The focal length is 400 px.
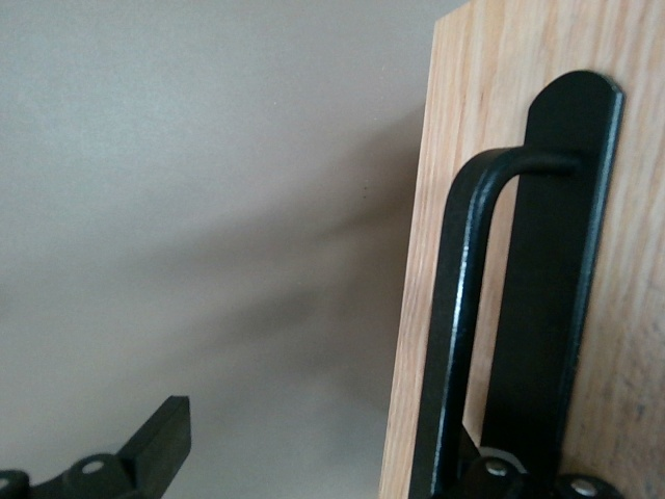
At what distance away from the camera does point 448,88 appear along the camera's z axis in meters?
0.17

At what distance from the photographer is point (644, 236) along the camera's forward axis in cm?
9.6

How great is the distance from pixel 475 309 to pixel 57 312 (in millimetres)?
318

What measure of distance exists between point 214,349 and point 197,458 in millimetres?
107

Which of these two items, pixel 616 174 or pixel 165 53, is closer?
pixel 616 174

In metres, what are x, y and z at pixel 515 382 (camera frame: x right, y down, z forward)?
(0.056, 0.039, 0.124)

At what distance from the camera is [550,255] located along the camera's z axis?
115 mm

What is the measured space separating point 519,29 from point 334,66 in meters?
0.21

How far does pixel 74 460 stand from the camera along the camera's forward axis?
0.33m

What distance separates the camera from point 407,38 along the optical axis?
33.7 centimetres

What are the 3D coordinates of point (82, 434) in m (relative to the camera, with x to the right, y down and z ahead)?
(-0.206, 0.146, 0.326)

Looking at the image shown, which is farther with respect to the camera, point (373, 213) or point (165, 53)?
point (373, 213)

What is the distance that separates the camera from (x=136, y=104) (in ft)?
0.94

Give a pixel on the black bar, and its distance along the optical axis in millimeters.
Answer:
[457, 333], 100 millimeters

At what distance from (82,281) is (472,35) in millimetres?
303

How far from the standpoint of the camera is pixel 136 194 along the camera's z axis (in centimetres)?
30.0

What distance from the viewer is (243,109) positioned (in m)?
0.31
